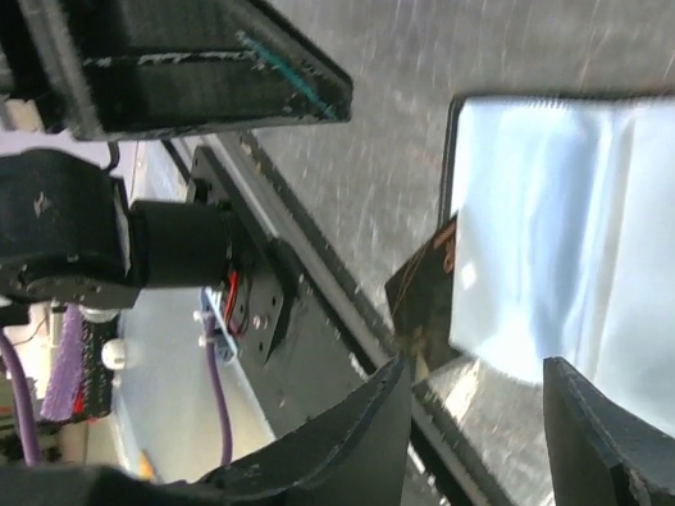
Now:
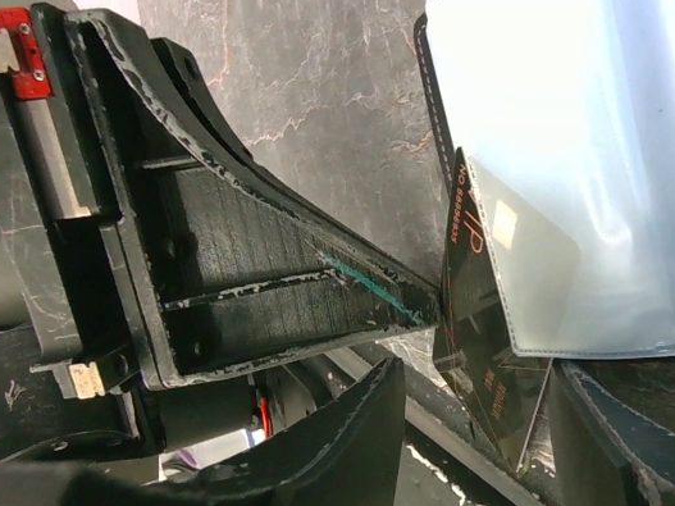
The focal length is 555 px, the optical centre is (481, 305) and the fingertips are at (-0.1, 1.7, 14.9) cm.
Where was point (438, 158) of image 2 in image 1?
[440, 189]
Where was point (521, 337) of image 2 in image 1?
[454, 331]
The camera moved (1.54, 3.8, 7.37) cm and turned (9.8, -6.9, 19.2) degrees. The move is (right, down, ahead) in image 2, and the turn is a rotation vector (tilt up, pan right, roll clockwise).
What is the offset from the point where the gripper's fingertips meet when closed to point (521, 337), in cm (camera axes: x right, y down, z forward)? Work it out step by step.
In image 1: (454, 331)
Lens distortion: small
Without the rotation = (454, 331) rotated by (-9.8, 6.9, -19.2) degrees = (546, 423)
Disparity in y = 423 - 337 = 86 px
Pixels from centre = 423 - 305 = 118 px
Depth = (focal length * move down - pixels from centre * move ahead) / disparity = (555 * 3.8 - 118 * 7.37) / 86 = (2109 - 869.66) / 86 = 1239.34 / 86 = 14.4 cm
Right of the camera = (x - centre x) * depth / focal length = (521 - 481) * 14.4 / 555 = 1.0 cm
Down from the camera = (y - centre y) * depth / focal length = (337 - 305) * 14.4 / 555 = 0.8 cm
Offset = (right, down, depth) - fingertips = (1.0, 0.8, 14.4) - (-0.1, 1.7, 14.9) = (1.1, -0.9, -0.5) cm
Is that point where the fingertips would close? yes
